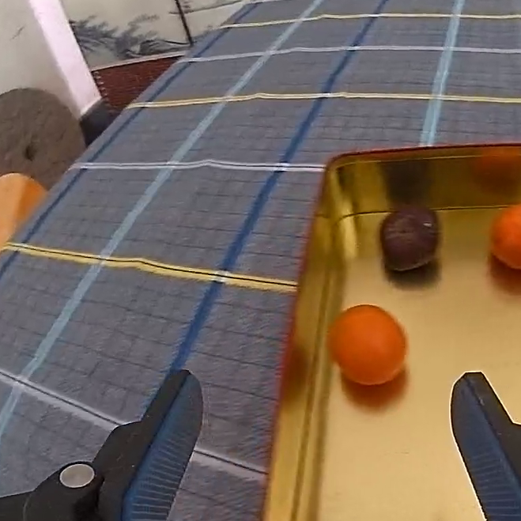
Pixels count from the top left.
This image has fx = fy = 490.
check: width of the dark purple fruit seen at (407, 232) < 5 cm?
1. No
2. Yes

2

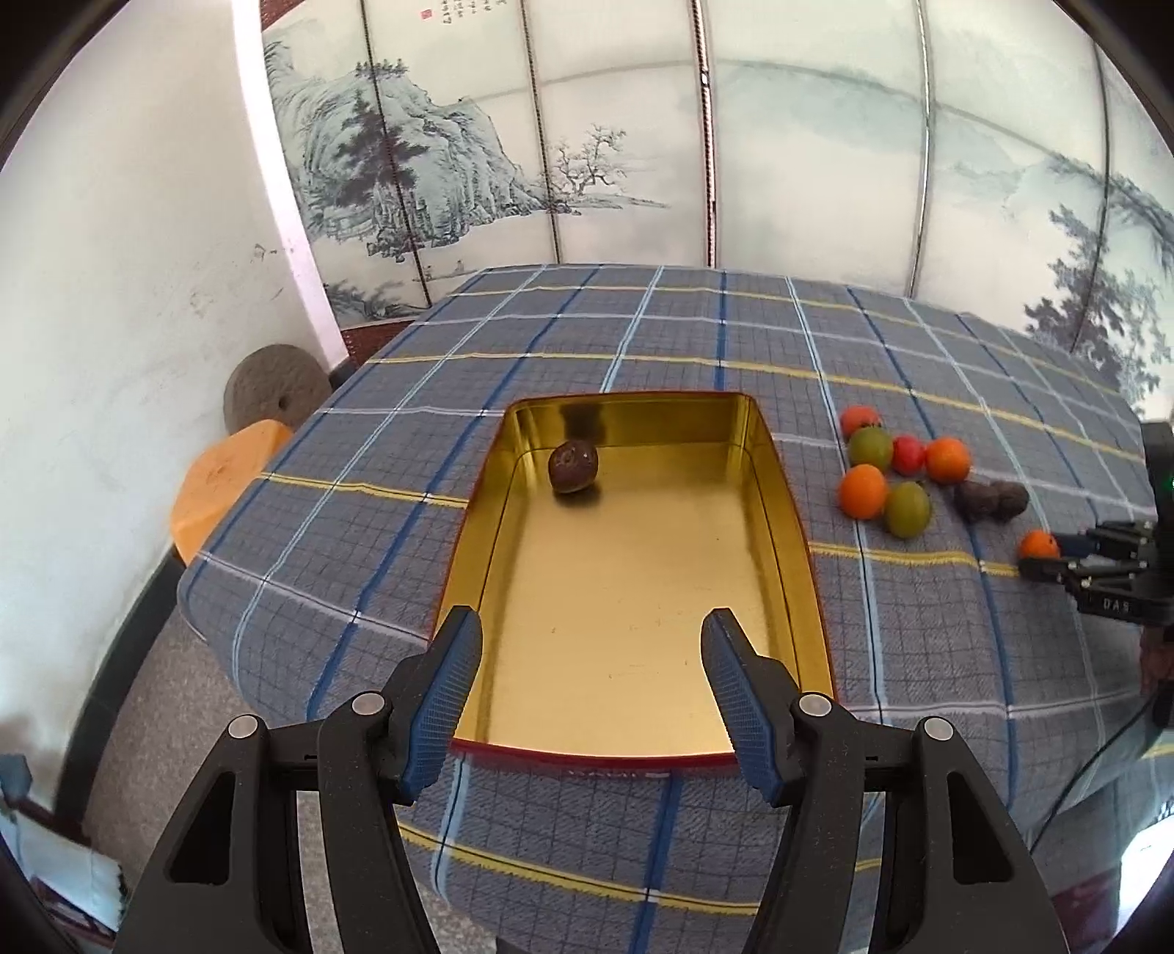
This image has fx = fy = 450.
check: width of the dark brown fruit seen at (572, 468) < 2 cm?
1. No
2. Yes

1

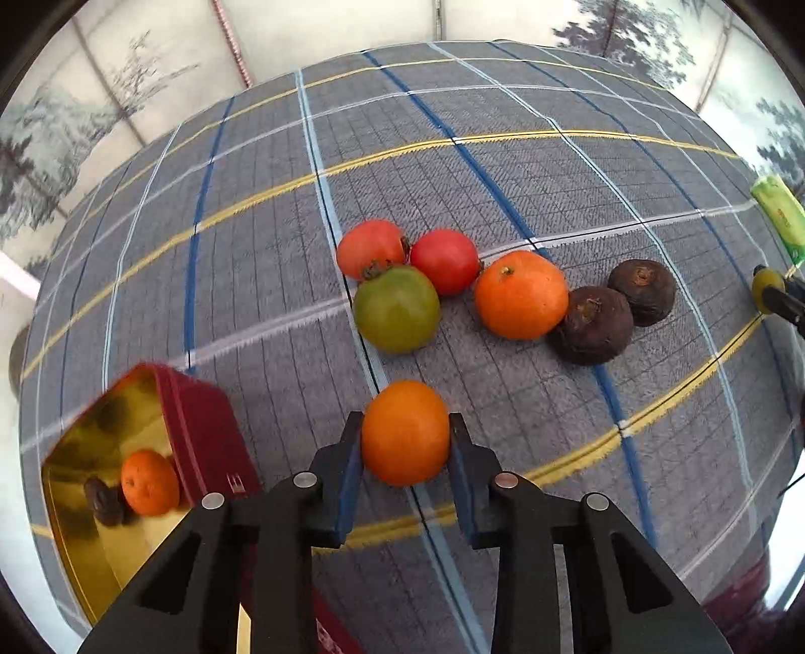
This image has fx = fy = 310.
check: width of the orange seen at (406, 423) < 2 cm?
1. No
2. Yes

1

